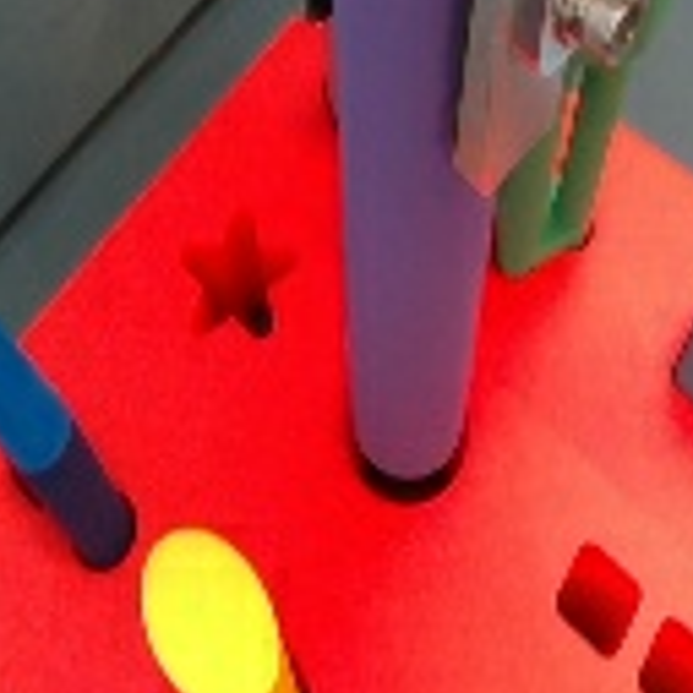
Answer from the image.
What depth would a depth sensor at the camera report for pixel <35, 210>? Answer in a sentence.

From the lens, pixel <35, 210> is about 34.6 cm away.

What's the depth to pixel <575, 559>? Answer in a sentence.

From where the picture was taken, pixel <575, 559> is about 25.2 cm away.

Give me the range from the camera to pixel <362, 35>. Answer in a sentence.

Pixel <362, 35> appears at a camera distance of 13.3 cm.

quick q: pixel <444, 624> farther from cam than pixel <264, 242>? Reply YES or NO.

NO.

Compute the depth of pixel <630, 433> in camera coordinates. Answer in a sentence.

The photo places pixel <630, 433> at a depth of 24.9 cm.

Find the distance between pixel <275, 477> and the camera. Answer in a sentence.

Looking through the camera, pixel <275, 477> is about 24.9 cm away.

